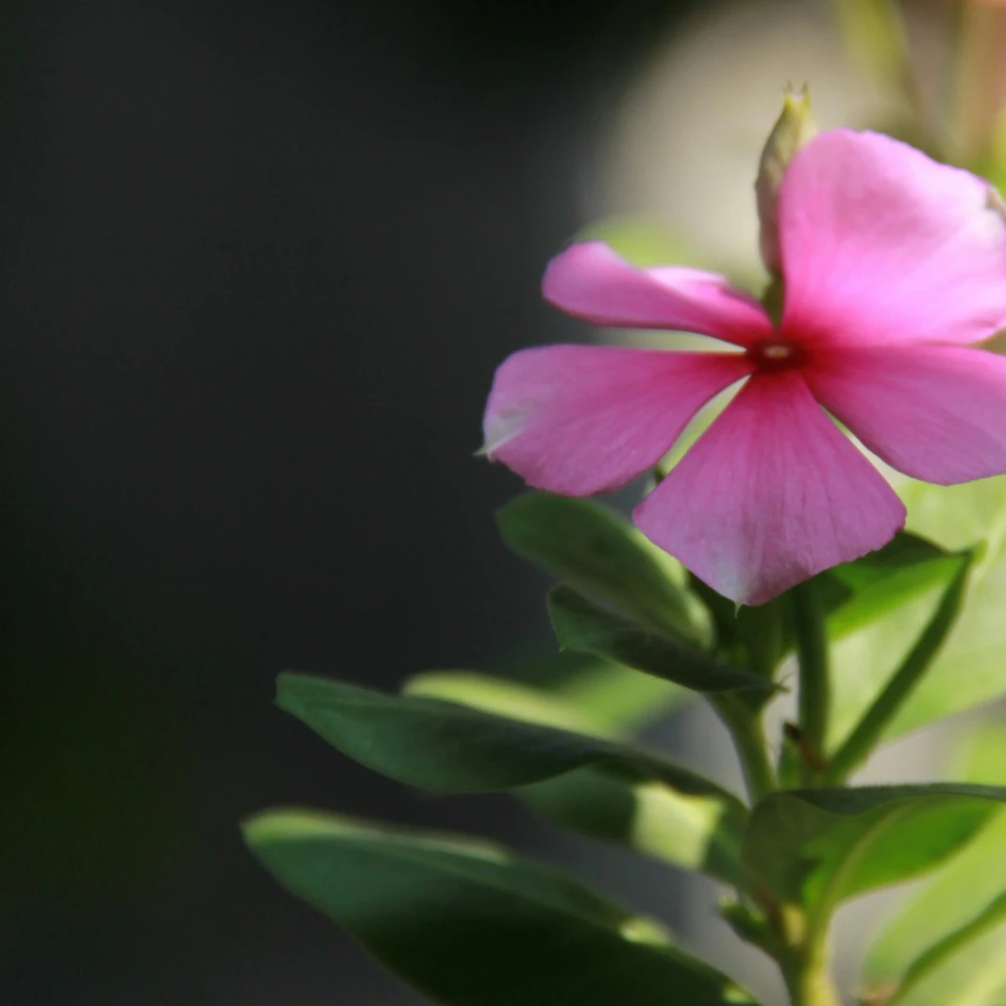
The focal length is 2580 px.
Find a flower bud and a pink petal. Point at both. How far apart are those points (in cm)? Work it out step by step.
Flower bud: pixel (777, 168), depth: about 18.4 cm
Pink petal: pixel (770, 495), depth: about 18.1 cm
Difference in the image plane: about 2.3 cm
Depth difference = 18.4 - 18.1 = 0.3 cm
Distance = sqrt(difference in the image plane^2 + depth difference^2) = sqrt(2.3^2 + 0.3^2) = 2.3 cm
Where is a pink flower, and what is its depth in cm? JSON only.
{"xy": [813, 365], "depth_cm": 19.3}
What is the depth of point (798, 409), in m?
0.187
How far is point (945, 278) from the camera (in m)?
0.186
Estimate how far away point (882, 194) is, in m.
0.183
